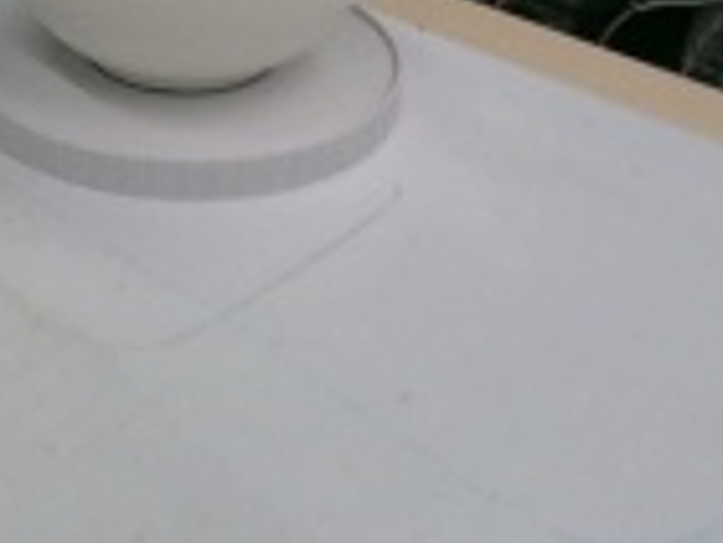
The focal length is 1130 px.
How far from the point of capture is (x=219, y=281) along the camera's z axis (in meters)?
0.336

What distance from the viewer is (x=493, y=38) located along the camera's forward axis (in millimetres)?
530

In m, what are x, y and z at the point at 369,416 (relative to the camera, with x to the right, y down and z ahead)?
(0.000, 0.037, 0.300)

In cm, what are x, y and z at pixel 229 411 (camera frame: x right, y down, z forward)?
(-3.5, 3.6, 29.5)

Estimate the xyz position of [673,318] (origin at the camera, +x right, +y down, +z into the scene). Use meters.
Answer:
(0.086, 0.012, 0.351)

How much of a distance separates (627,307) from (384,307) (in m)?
0.070

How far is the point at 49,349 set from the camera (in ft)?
0.991

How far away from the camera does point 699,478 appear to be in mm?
301

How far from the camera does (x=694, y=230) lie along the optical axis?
0.389 meters

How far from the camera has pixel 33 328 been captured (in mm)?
309

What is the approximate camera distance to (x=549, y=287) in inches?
14.00

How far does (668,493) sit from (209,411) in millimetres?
111

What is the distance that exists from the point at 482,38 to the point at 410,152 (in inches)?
5.55

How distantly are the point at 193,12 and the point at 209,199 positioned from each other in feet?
0.201

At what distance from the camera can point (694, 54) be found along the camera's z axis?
1.783 metres

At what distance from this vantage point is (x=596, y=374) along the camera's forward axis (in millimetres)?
327
